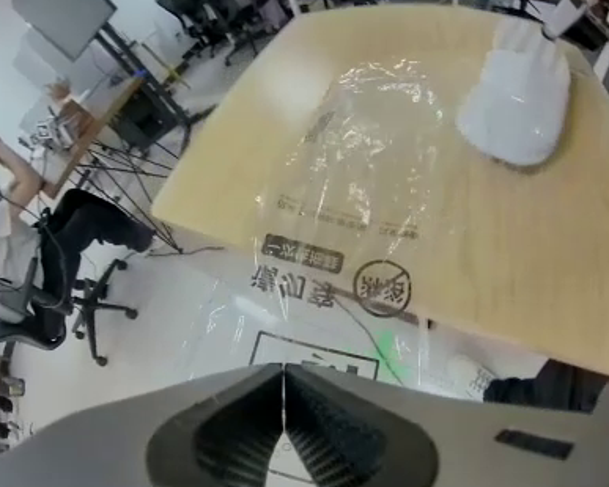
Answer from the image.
what depth is pixel (x=230, y=62) at
[mm] Number only.
Answer: 2193
Q: distance between pixel (x=153, y=335) and pixel (x=230, y=62)? [mm] Number only.
Answer: 2766
Which of the two, the round crossed-out symbol seen at (x=384, y=286) or pixel (x=103, y=329), is further from the camera?
Answer: pixel (x=103, y=329)
400 millimeters: is pixel (x=188, y=216) farther than that from the camera? Reply YES or NO.
Answer: NO
Need depth of pixel (x=153, y=335) from the camera. [mm] Number only.
Answer: 1088
